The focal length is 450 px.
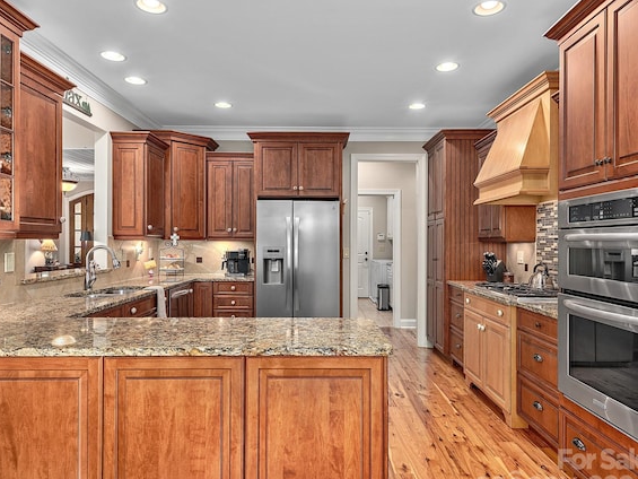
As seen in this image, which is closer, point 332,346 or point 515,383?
point 332,346

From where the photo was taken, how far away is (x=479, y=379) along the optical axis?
12.2 feet

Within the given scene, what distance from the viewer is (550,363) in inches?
107

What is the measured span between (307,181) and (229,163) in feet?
3.35

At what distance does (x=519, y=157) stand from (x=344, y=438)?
8.27 feet

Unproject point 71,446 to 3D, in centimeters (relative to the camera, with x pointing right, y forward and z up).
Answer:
(-91, 164, -77)

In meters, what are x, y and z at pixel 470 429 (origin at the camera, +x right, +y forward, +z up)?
(1.05, 3.13, -1.32)

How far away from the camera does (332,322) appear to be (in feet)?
7.02

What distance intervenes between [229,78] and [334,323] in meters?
2.57

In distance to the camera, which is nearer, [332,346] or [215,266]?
[332,346]

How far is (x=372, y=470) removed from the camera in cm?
165

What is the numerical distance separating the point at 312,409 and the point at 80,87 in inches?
135

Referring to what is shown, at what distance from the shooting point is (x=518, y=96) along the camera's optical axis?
11.5ft

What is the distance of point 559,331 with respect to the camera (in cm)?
240

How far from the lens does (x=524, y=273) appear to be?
433 cm

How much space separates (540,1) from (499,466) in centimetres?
268

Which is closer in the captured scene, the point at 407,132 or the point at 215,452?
the point at 215,452

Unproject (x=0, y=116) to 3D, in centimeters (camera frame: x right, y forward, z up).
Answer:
(-148, 207, 57)

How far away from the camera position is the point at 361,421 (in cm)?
166

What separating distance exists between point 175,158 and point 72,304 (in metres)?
2.38

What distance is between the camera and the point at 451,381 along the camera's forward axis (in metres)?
4.22

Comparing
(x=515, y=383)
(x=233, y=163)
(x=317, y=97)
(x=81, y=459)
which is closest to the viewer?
(x=81, y=459)

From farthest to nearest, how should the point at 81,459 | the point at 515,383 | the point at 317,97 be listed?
the point at 317,97 > the point at 515,383 > the point at 81,459
